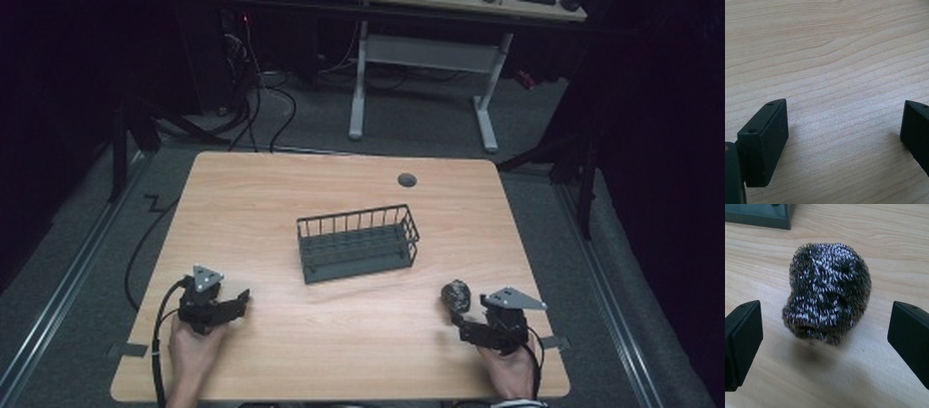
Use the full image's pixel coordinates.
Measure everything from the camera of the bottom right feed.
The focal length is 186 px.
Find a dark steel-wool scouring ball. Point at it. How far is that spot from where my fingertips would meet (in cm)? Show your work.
Where the fingertips would meet: at (825, 316), depth ≈ 11.2 cm
Dark steel-wool scouring ball: at (826, 291), depth ≈ 10.2 cm
Ahead = object depth − fingertip depth = 10.2 − 11.2 = -1.0 cm
Right of the fingertips ≈ 0.0 cm
Down from the fingertips ≈ -1.5 cm
Distance = √(ahead² + right² + down²) = √((-1.0)² + 0.0² + (-1.5)²) = 1.8 cm
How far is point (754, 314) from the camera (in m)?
0.09
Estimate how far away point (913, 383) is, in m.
0.12
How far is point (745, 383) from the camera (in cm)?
12.2
